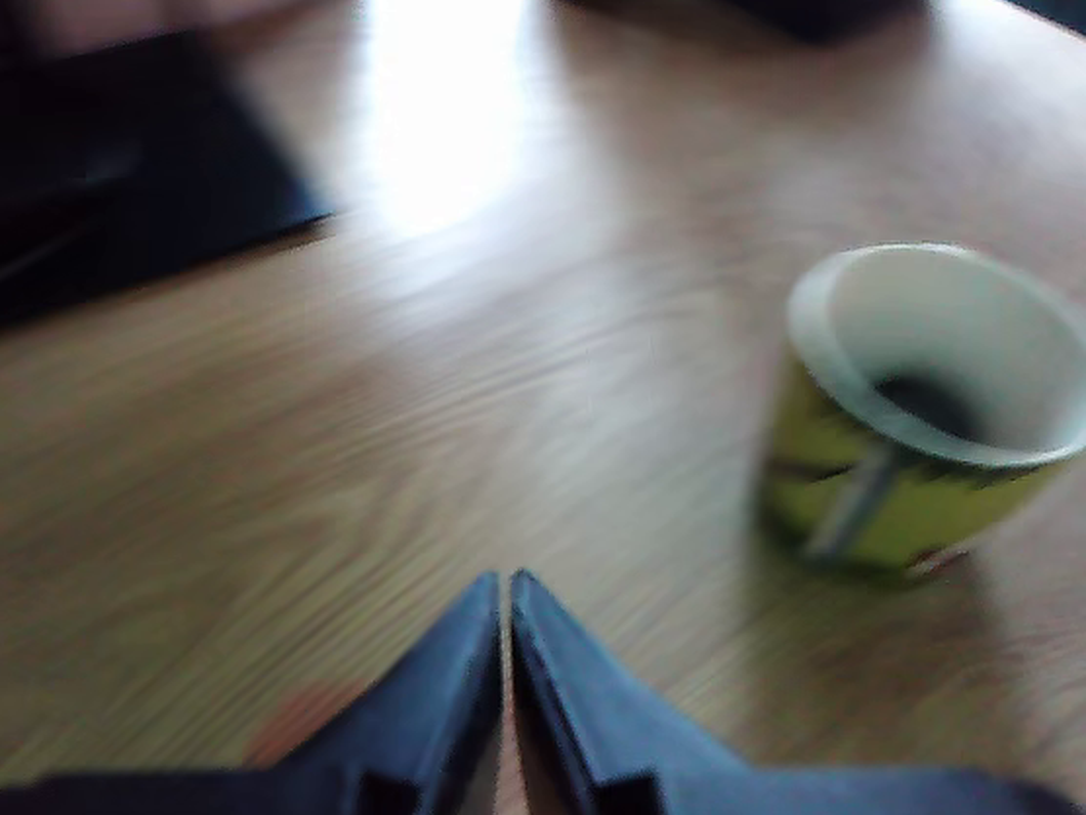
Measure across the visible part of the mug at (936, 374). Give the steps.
True size ≈ 10.2 cm
Edges: (905, 574), (957, 248)
Size in the image = sqrt((957 - 905)^2 + (574 - 248)^2) = 330 px
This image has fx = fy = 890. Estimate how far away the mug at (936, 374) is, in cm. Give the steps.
Depth = focal length * true size / size in the image = 890 * 10.2 / 330 = 27.5 cm
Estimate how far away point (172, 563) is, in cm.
28.3
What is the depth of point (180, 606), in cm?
27.4
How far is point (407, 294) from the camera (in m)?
0.367
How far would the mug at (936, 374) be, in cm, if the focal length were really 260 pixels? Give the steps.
Depth = focal length * true size / size in the image = 260 * 10.2 / 330 = 8.0 cm
